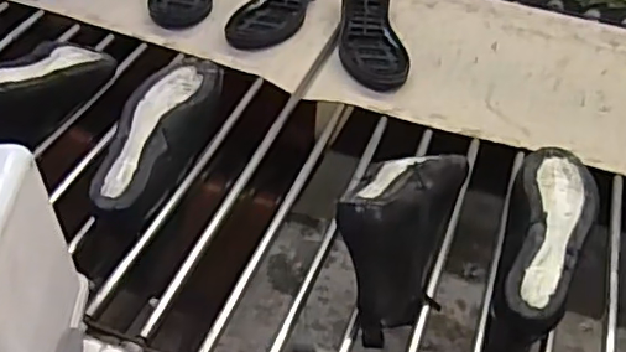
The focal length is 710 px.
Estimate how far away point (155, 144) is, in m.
0.731
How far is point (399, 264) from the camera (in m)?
0.640
